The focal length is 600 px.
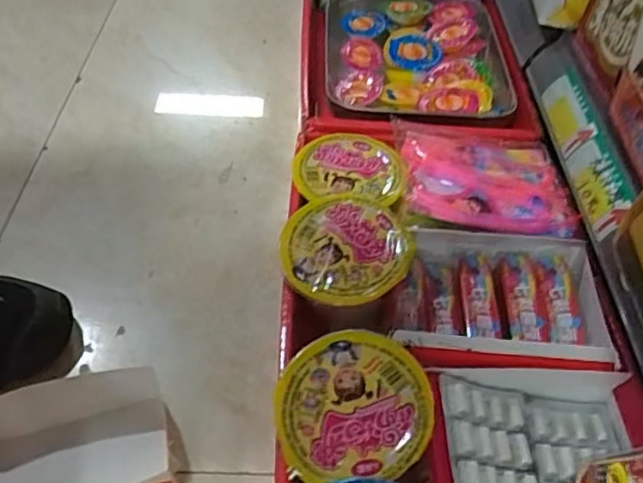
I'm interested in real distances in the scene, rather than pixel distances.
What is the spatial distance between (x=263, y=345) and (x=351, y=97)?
0.28 m

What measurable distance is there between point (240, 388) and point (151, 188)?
0.25 metres

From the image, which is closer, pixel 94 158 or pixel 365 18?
pixel 94 158

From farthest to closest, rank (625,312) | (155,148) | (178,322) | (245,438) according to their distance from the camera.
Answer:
(155,148)
(178,322)
(245,438)
(625,312)

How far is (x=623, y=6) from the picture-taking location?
1.442 ft

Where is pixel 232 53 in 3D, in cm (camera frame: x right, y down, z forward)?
(-12.3, -25.9, 82.8)

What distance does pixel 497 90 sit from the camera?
64.1cm

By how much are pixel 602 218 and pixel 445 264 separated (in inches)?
4.77

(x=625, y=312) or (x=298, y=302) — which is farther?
(x=298, y=302)

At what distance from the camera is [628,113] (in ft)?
1.31

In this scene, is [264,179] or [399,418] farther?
[264,179]

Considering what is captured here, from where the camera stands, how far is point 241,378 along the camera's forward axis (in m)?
0.49

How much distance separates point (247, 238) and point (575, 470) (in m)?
0.35

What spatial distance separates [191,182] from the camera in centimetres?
65.0

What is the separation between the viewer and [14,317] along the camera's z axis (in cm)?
48.3

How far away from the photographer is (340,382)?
1.215 ft

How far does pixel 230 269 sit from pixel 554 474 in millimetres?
320

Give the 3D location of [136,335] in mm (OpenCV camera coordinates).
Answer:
(-158, 80, 520)

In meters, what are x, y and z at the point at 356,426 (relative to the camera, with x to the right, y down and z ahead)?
(0.020, 0.108, 0.354)

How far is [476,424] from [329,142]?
10.42 inches

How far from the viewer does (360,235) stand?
44.0cm

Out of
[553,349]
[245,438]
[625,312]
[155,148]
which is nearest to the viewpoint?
[625,312]

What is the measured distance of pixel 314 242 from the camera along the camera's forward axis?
1.432 ft
